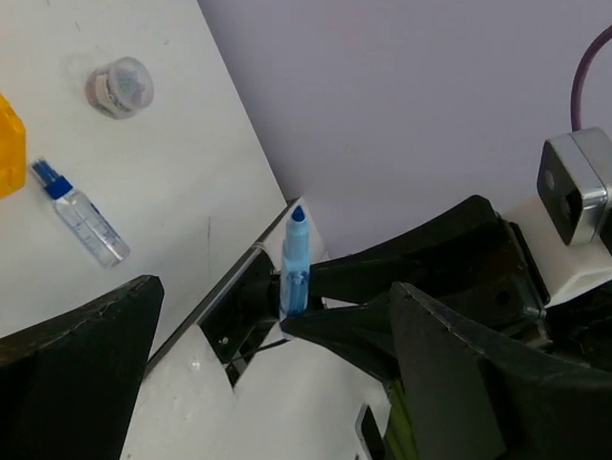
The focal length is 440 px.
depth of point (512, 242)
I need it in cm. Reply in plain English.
Point (512, 242) lies at roughly 22.8 centimetres from the camera.
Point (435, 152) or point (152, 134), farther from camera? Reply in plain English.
Measured from the camera, the farther of point (435, 152) and point (152, 134) is point (435, 152).
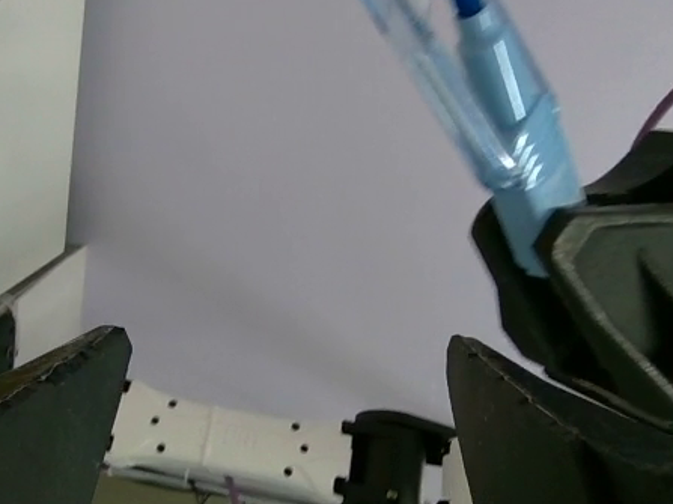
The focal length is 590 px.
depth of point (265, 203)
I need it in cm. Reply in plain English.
Point (265, 203) lies at roughly 72.9 centimetres from the camera.
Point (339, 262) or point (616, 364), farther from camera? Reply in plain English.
Measured from the camera, the farther of point (339, 262) and point (616, 364) is point (339, 262).
